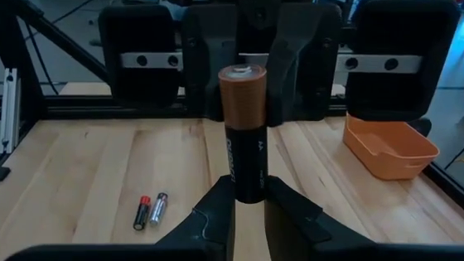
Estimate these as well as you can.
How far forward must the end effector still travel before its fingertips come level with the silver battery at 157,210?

Close to 20.8cm.

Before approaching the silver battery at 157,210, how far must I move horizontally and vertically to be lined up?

The offset is 9.4cm left and 15.7cm down.

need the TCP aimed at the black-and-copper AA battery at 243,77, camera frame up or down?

Go up to aim at the black-and-copper AA battery at 243,77.

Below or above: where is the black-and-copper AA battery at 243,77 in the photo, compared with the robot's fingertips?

The black-and-copper AA battery at 243,77 appears above the robot's fingertips in the photo.

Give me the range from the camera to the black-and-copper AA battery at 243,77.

Approximately 8.5cm.

